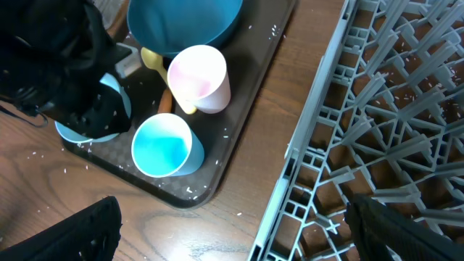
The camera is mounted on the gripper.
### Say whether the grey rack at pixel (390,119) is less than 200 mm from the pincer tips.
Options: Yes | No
No

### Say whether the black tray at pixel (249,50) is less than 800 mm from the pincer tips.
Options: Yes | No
Yes

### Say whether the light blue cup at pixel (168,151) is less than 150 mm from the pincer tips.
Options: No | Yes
No

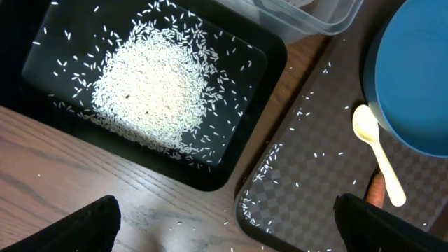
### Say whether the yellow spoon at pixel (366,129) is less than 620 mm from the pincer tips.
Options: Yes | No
Yes

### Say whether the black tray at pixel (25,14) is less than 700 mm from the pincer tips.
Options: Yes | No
Yes

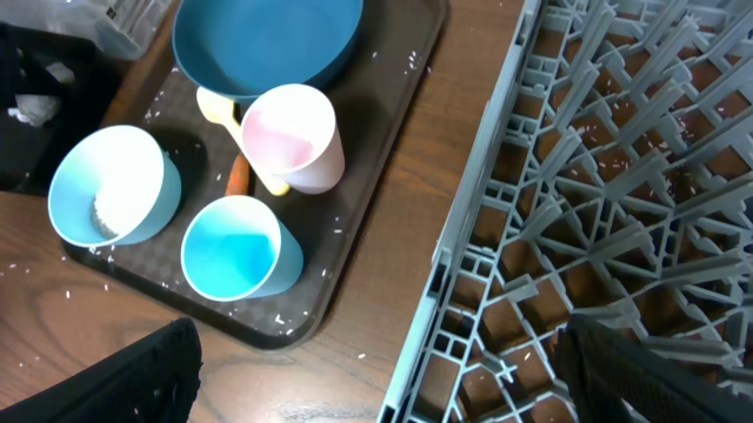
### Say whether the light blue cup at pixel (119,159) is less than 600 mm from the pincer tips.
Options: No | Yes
Yes

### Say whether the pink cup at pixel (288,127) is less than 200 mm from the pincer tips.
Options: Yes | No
No

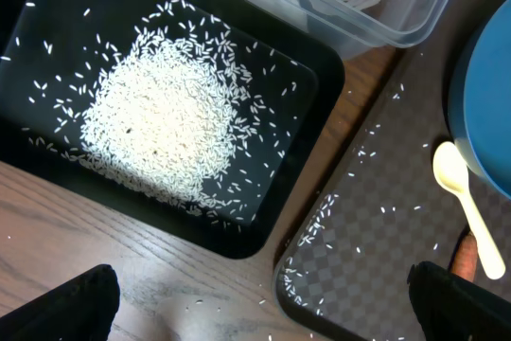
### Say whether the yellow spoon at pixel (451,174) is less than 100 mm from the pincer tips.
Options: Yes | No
No

